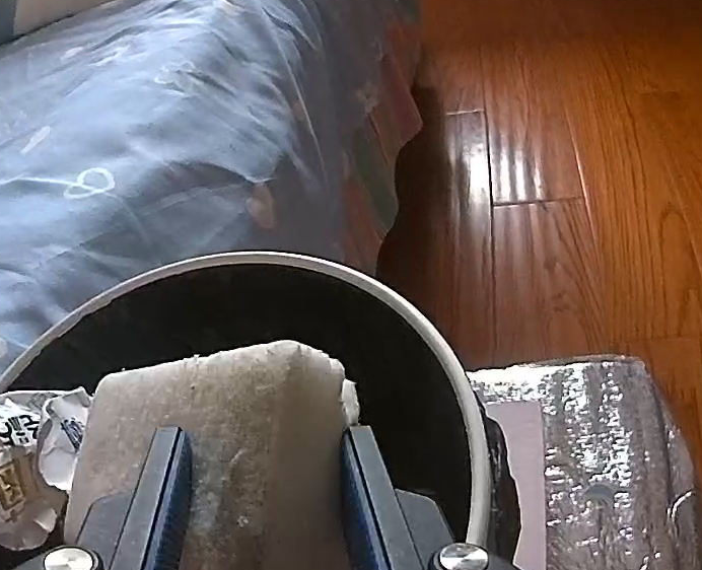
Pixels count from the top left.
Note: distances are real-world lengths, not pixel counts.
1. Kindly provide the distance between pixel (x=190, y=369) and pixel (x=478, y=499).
As the crow flies, pixel (x=190, y=369) to pixel (x=478, y=499) is 82 mm.
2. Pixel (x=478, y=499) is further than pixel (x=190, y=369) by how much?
Along the optical axis, pixel (x=478, y=499) is offset behind pixel (x=190, y=369) by 21 mm.
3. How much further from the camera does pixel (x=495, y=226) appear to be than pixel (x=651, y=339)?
The range offset of pixel (x=495, y=226) beyond pixel (x=651, y=339) is 231 mm.
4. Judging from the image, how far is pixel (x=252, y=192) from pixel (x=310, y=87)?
As the crow flies, pixel (x=252, y=192) to pixel (x=310, y=87) is 209 mm.
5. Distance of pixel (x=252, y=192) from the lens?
The depth at pixel (x=252, y=192) is 494 mm.
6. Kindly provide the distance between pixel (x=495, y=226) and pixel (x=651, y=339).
In the real scene, pixel (x=495, y=226) and pixel (x=651, y=339) are separated by 342 mm, point to point.
